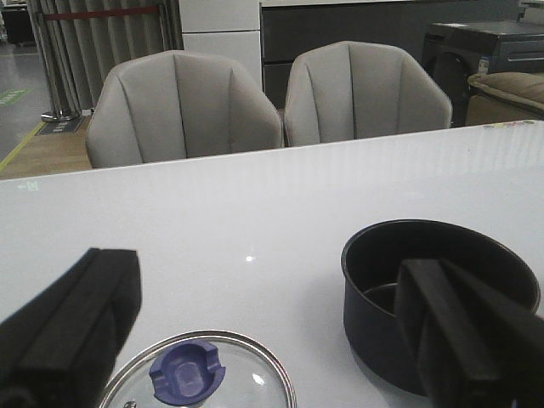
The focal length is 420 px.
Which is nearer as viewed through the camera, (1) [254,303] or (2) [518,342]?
(2) [518,342]

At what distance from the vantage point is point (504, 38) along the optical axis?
1814mm

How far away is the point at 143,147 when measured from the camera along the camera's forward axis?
42.51 inches

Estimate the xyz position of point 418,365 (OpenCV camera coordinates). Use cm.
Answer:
(3.4, 4.1, 9.8)

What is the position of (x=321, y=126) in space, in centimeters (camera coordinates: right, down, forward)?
(14.0, -17.3, 119.5)

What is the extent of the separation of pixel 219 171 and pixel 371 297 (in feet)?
1.430

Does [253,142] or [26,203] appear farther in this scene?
[253,142]

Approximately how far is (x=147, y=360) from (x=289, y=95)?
2.778ft

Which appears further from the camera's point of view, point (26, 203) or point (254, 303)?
point (26, 203)

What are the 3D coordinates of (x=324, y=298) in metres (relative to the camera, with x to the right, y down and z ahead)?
(0.060, 0.130, 0.486)

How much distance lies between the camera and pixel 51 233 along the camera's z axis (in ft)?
2.078

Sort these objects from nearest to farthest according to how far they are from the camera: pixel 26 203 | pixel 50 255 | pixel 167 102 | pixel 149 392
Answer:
pixel 149 392
pixel 50 255
pixel 26 203
pixel 167 102

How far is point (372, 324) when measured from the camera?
0.362 meters

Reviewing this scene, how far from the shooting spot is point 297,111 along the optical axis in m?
1.112

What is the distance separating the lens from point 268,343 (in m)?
0.432

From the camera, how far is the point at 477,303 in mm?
87

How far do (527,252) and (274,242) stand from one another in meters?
0.338

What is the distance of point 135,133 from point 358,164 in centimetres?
57.4

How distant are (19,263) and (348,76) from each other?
3.130ft

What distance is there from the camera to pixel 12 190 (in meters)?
0.759

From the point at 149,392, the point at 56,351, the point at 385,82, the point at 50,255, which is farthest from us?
the point at 385,82

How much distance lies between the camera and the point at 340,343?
16.82 inches

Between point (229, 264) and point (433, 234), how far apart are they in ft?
0.834
